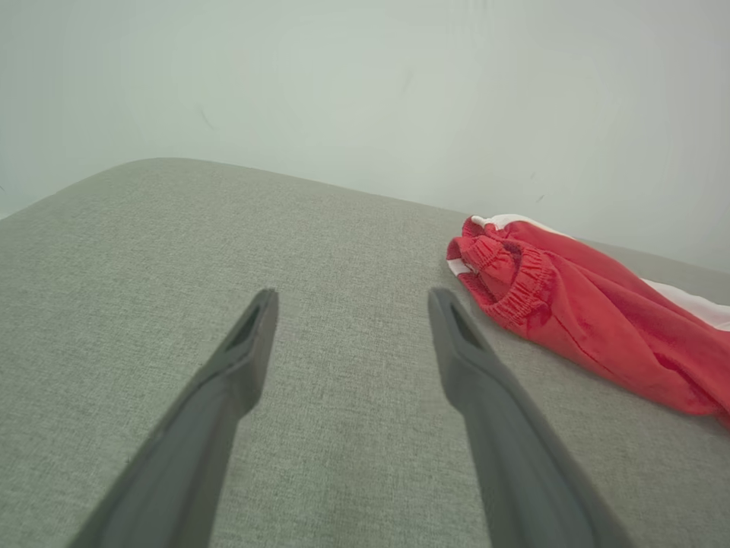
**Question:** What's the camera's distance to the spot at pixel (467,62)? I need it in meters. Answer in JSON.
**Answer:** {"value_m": 0.556}

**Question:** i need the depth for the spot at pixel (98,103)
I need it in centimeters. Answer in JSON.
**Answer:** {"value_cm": 60.5}

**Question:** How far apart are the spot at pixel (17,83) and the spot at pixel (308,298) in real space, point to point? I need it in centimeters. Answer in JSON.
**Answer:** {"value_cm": 74.6}

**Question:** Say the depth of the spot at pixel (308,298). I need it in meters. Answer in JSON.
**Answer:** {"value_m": 0.261}

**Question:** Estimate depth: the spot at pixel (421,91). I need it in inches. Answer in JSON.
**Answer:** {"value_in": 22.8}

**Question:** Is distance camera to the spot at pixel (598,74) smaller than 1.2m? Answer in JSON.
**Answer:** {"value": true}

